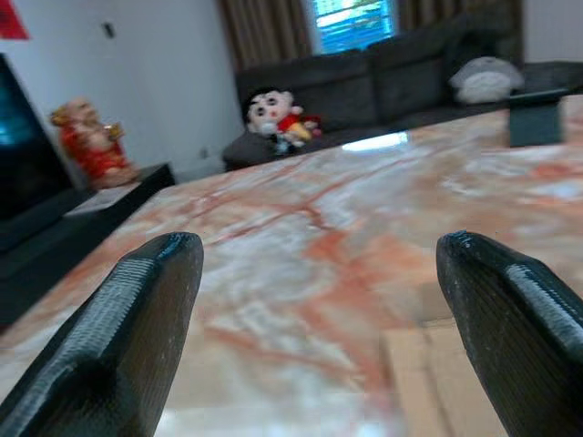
Question: Pixel x=224, y=184 — depth? [cm] Tell me briefly.
Answer: From where the picture was taken, pixel x=224, y=184 is about 70.8 cm away.

Question: Pixel x=480, y=295 — depth? [cm] Tell me briefly.
Answer: Measured from the camera, pixel x=480, y=295 is 7.9 cm away.

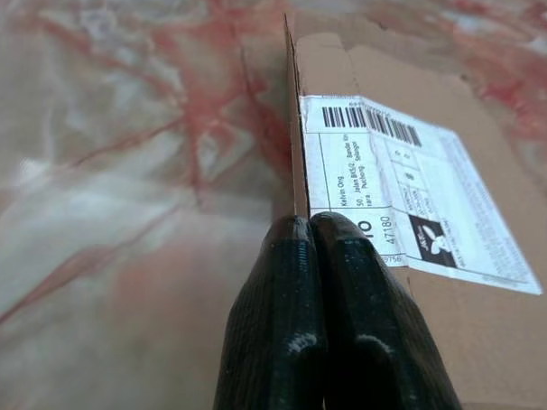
Question: Pixel x=54, y=104 — depth? [cm] Tell me briefly.
Answer: From where the picture was taken, pixel x=54, y=104 is about 19.7 cm away.

Question: Pixel x=350, y=208 — depth? [cm] Tell me briefly.
Answer: Measured from the camera, pixel x=350, y=208 is 13.6 cm away.

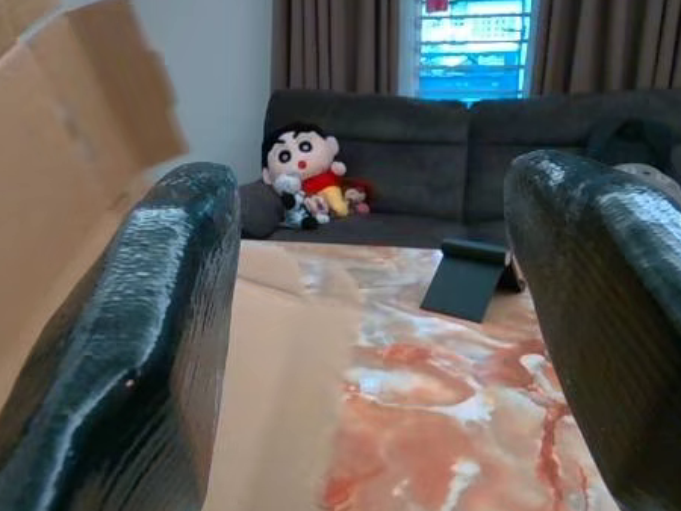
Question: Pixel x=394, y=499 — depth? [cm] Tell me briefly.
Answer: From where the picture was taken, pixel x=394, y=499 is about 33.9 cm away.

Question: Pixel x=312, y=464 — depth? [cm] Tell me briefly.
Answer: Measured from the camera, pixel x=312, y=464 is 36.5 cm away.

